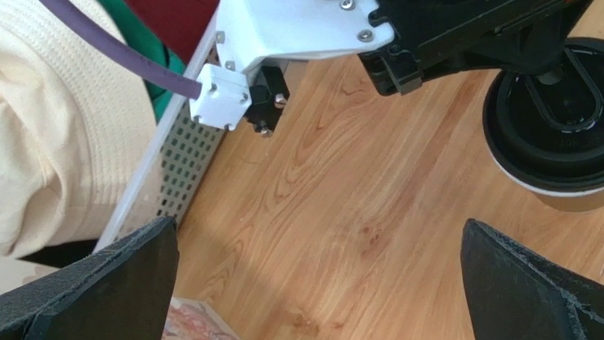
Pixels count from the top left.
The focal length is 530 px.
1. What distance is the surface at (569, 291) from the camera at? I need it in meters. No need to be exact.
Approximately 0.09 m
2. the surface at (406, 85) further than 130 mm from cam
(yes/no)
Yes
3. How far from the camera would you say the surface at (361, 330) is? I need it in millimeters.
Approximately 405 mm
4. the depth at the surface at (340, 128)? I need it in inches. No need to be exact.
Approximately 19 in
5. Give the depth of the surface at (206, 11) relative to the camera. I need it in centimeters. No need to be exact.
Approximately 45 cm
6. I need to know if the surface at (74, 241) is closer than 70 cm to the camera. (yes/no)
Yes
